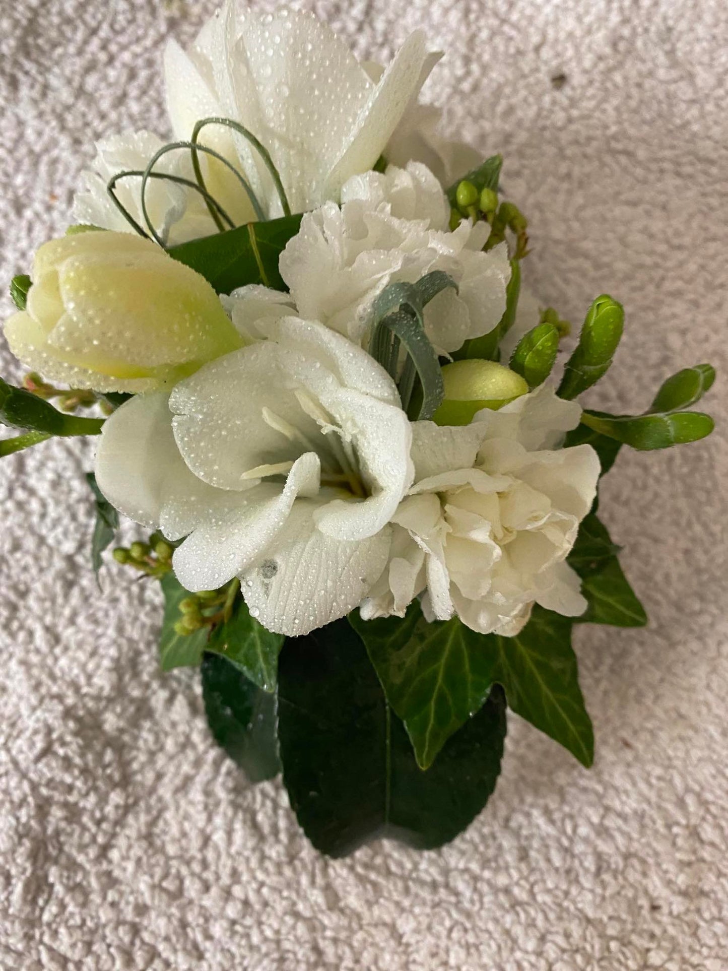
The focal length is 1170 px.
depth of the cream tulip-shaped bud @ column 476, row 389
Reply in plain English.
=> From the viewpoint of this photo, the cream tulip-shaped bud @ column 476, row 389 is 7.2 inches away.
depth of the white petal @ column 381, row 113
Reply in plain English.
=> From the viewpoint of this photo, the white petal @ column 381, row 113 is 7.4 inches away.
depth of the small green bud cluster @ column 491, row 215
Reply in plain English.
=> From the viewpoint of this photo, the small green bud cluster @ column 491, row 215 is 8.3 inches away.
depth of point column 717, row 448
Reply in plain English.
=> From the viewpoint of this photo, point column 717, row 448 is 11.5 inches away.
